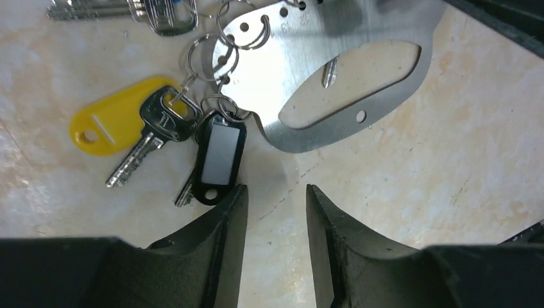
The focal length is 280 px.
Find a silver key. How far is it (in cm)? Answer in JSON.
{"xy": [331, 67], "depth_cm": 15.4}
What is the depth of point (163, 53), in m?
0.118
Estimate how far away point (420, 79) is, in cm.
18.4
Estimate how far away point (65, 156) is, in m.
0.115
